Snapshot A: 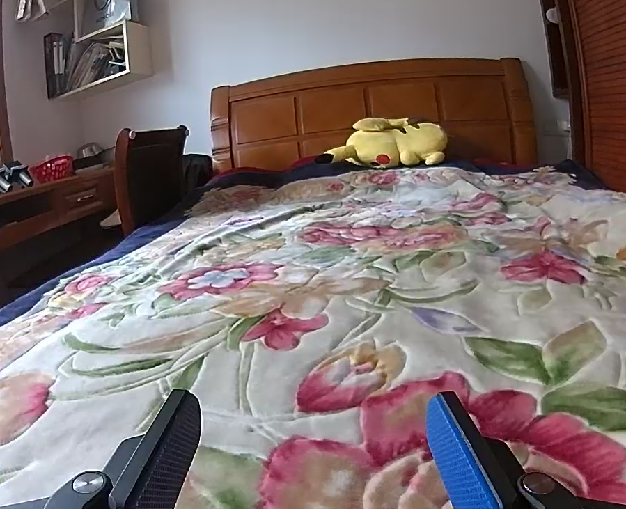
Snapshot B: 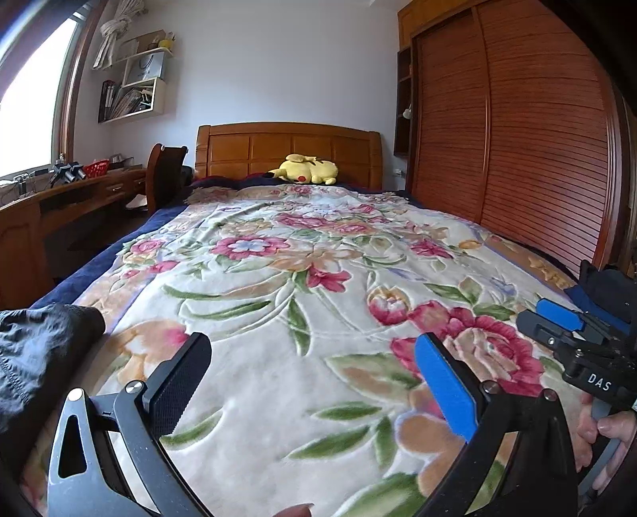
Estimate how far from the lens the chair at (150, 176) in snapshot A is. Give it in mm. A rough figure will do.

1424 millimetres.

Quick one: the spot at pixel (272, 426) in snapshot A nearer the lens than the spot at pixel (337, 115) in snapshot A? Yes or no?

Yes.

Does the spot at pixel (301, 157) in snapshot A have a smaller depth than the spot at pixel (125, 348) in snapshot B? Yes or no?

No.

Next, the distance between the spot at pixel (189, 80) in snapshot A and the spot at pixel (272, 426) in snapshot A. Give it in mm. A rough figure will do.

1988 millimetres.

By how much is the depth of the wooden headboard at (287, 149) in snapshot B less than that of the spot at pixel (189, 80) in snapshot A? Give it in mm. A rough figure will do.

314 millimetres.

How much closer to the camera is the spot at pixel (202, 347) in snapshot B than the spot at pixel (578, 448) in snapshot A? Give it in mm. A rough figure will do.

92 millimetres.

